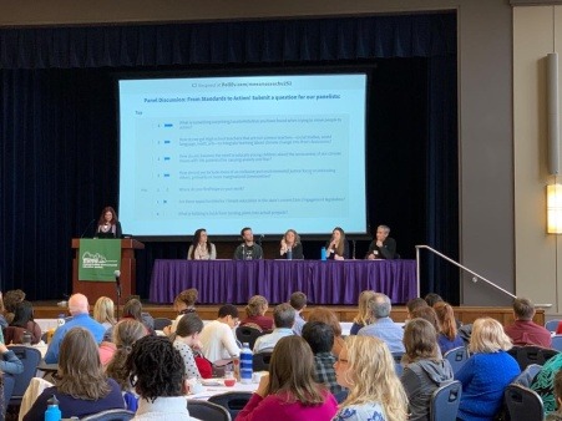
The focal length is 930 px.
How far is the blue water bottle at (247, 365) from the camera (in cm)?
603.1
